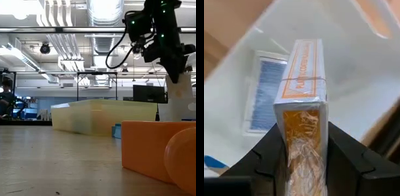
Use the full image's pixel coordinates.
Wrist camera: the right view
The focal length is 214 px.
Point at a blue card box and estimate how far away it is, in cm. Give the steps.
Location: (264, 93)
Edges: (256, 136), (271, 53)
Span in the image = √((271 − 256)² + (136 − 53)²) = 84 px
Physical span ≈ 9.6 cm
Depth = focal length × physical span / span in the image = 214 × 9.6 / 84 = 24.5 cm
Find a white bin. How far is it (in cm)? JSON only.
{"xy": [365, 53], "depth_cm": 23.7}
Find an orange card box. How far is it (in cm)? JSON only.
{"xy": [302, 93], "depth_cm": 8.1}
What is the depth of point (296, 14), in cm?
22.5
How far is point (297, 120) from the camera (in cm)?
7.8
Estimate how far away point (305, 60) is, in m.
0.117
